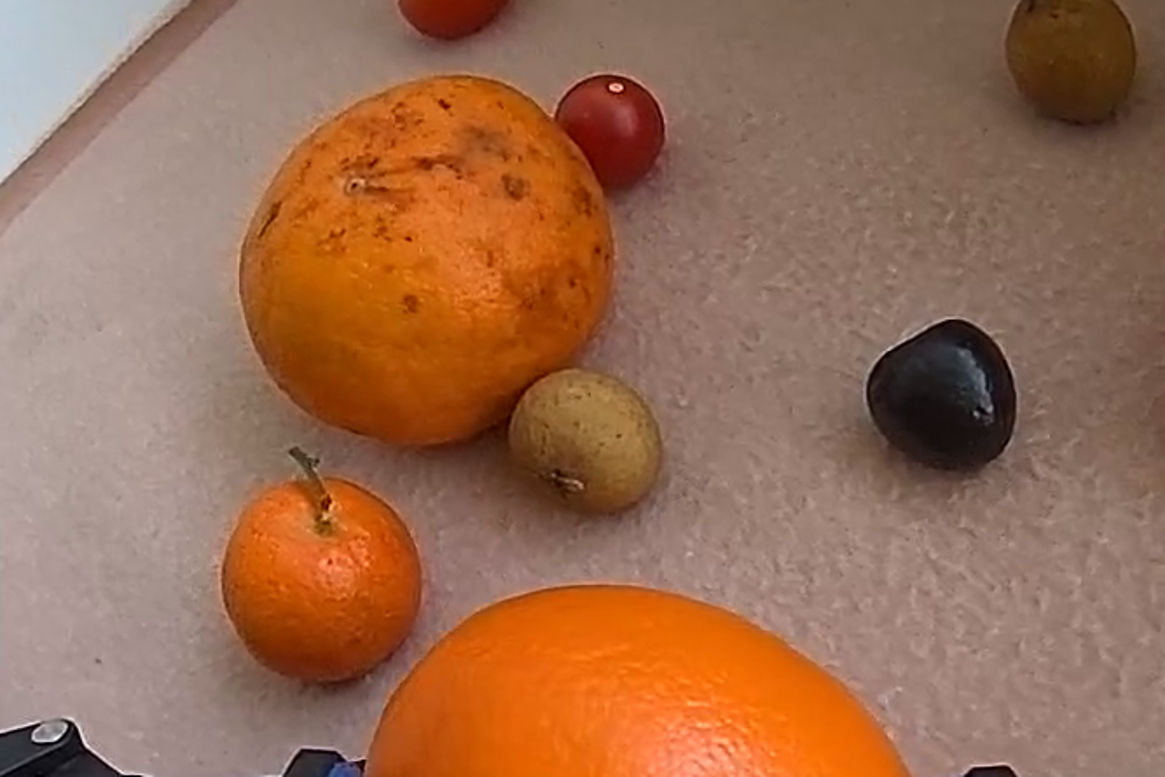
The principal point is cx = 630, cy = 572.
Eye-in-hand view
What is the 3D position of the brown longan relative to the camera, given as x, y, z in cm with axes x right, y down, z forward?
(-1.0, -1.1, 18.2)

